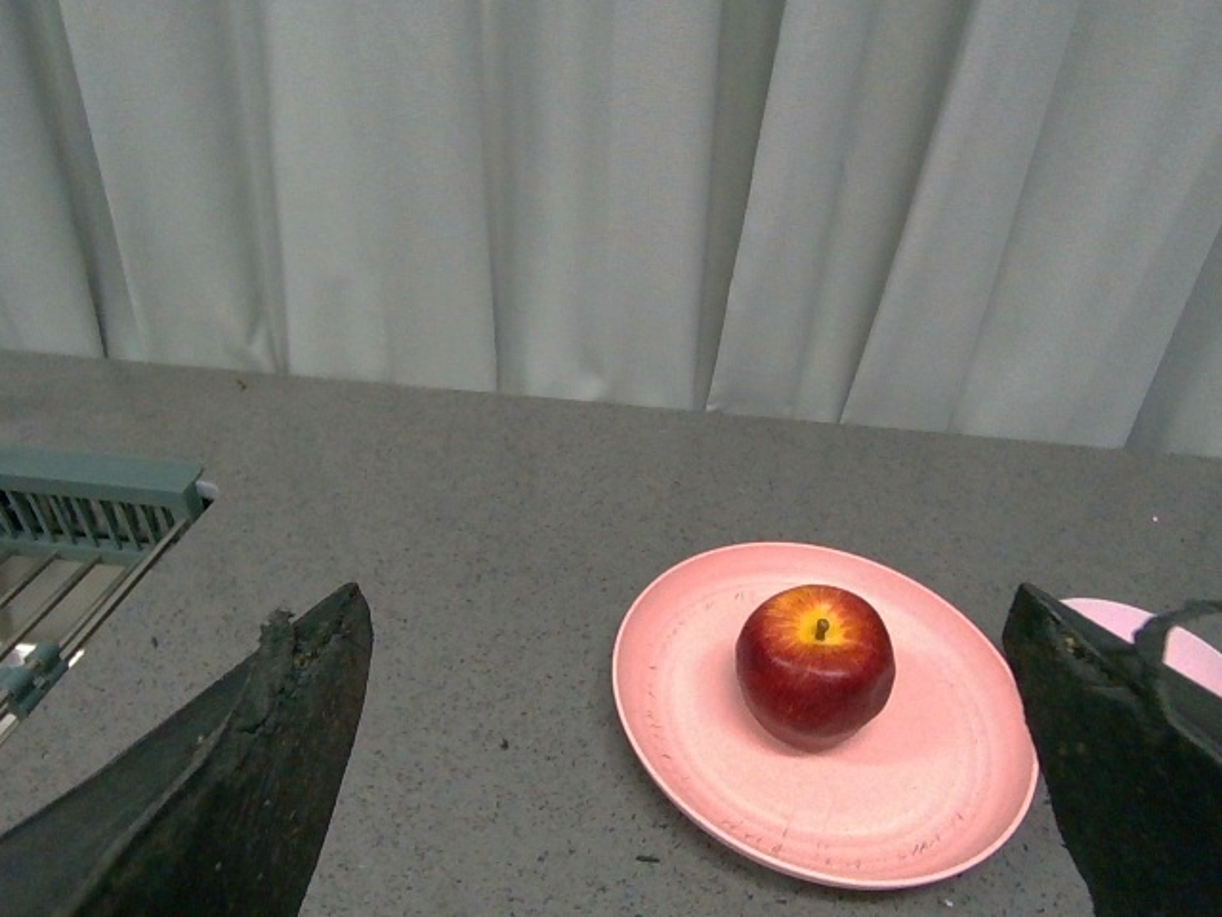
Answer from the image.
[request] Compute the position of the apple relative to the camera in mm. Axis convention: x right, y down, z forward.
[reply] (100, 89, 377)
